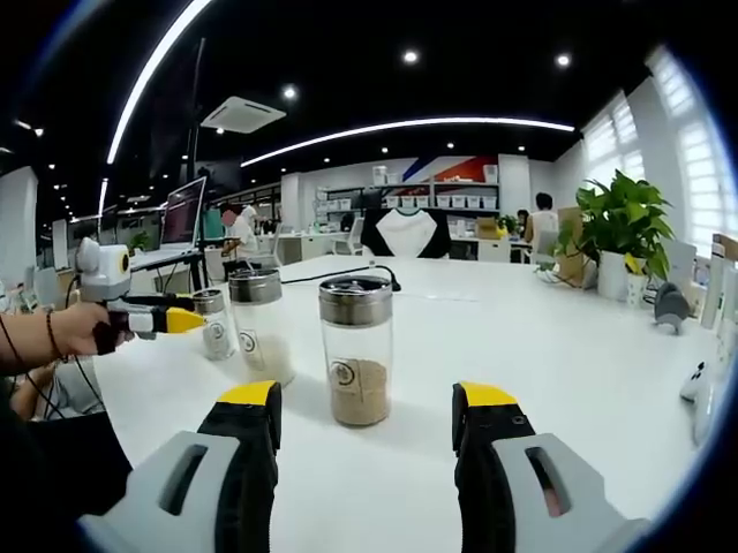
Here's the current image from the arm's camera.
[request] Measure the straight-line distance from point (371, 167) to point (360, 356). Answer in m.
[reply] 5.67
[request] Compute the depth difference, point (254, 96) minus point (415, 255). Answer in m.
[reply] 0.89
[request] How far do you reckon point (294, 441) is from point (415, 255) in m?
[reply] 1.13
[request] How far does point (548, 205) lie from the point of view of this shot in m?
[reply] 2.04
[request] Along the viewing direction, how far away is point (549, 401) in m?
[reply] 0.17
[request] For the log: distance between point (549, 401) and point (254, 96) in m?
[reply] 3.39
